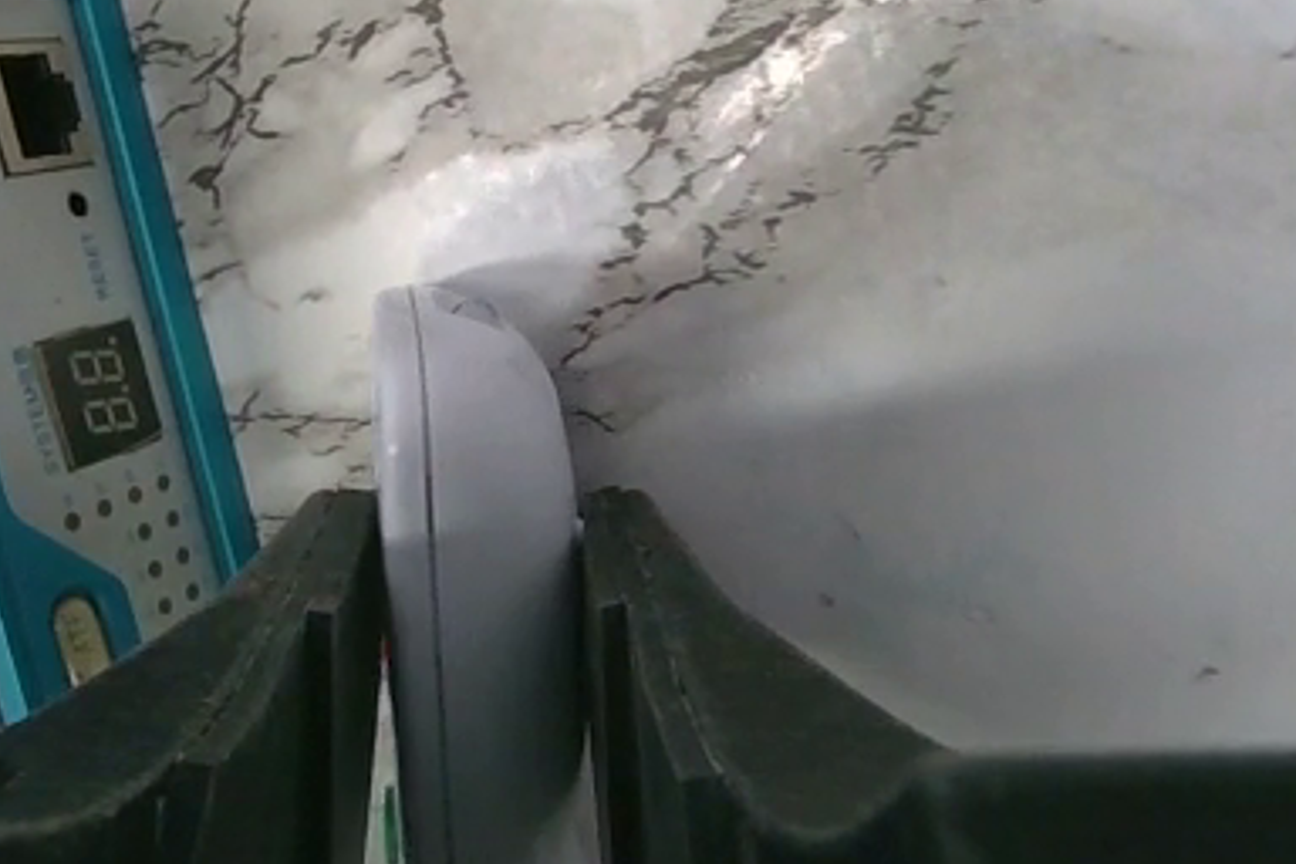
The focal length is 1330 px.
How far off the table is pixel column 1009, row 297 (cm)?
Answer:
Measured up from the table, pixel column 1009, row 297 is at 0.0 cm.
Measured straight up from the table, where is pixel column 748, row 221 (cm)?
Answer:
Measured up from the table, pixel column 748, row 221 is at 0.0 cm.
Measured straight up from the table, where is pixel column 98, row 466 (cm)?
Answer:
Measured up from the table, pixel column 98, row 466 is at 2.2 cm.
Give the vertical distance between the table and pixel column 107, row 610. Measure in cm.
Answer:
Relative to the table, the height of pixel column 107, row 610 is 2.8 cm.
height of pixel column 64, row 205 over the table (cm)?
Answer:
Pixel column 64, row 205 is 1.6 cm above the table.
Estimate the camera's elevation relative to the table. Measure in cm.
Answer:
The camera is 13.0 cm above the table.
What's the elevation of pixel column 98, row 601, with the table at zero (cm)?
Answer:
Pixel column 98, row 601 is 2.9 cm above the table.
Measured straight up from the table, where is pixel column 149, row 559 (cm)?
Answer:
Measured up from the table, pixel column 149, row 559 is at 1.8 cm.
